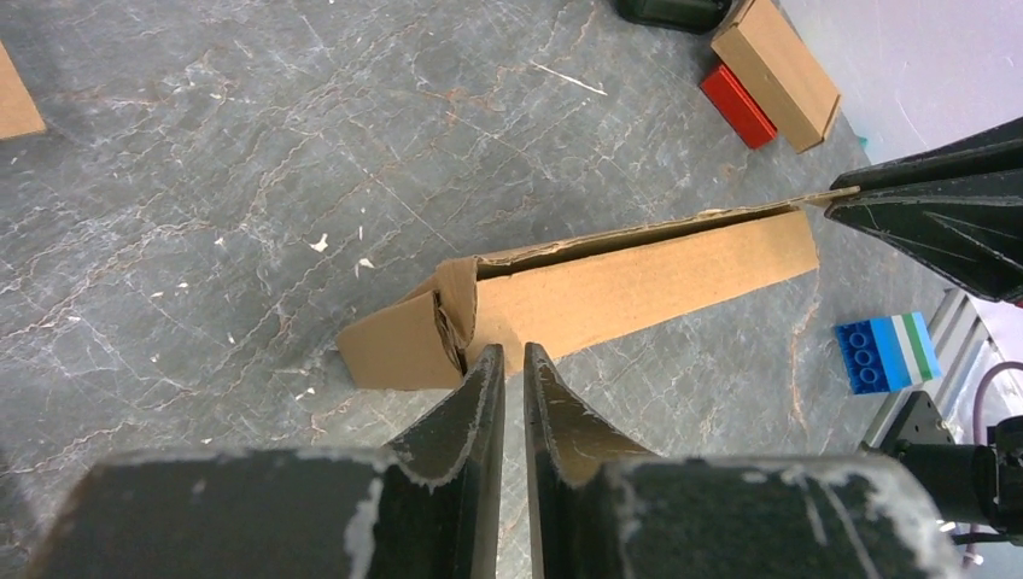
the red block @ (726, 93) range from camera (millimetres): 460
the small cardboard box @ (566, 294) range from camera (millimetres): 170
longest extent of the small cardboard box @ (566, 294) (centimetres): 23
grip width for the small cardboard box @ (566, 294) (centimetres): 4
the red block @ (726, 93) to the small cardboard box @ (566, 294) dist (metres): 0.38
